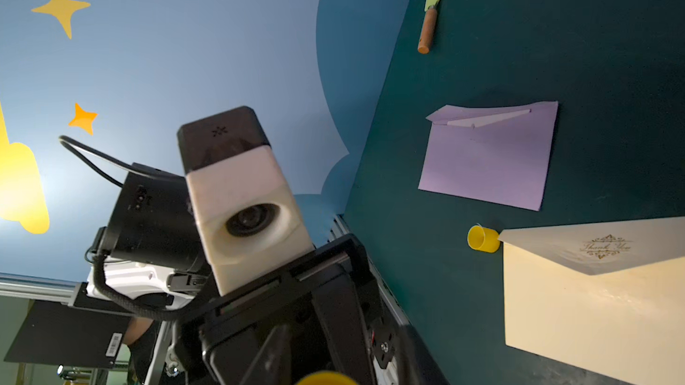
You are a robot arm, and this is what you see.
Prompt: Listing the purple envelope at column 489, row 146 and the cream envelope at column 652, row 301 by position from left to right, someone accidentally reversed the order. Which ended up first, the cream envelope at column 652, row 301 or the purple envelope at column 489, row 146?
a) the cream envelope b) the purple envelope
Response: a

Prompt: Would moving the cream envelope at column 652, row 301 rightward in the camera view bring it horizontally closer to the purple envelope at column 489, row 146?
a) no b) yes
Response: a

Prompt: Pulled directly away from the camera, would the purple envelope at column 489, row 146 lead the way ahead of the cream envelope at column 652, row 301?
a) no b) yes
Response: b

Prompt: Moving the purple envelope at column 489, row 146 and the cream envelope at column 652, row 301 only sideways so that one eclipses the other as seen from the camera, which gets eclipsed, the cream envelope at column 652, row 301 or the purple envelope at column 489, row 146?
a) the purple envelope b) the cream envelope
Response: a

